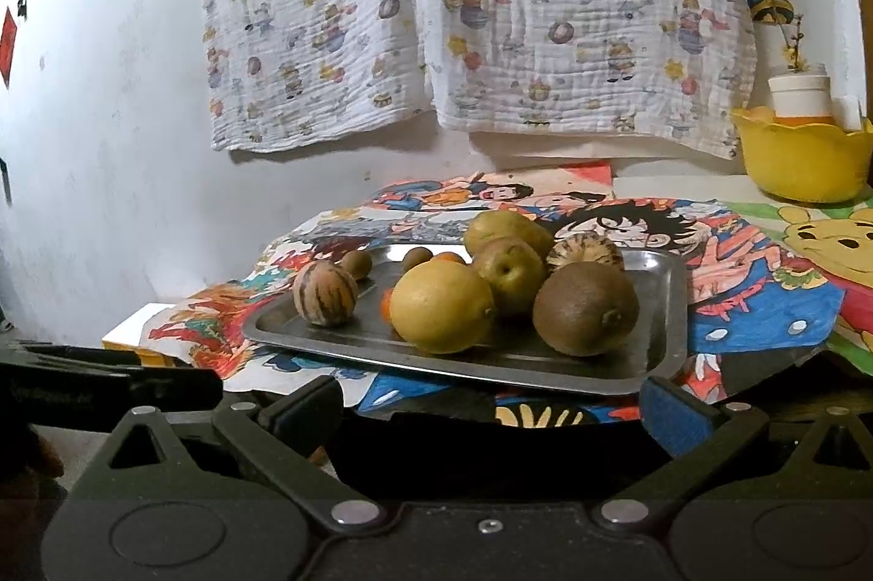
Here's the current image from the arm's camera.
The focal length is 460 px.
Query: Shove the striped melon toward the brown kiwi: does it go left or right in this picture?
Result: Right
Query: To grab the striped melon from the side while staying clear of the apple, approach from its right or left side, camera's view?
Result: Left
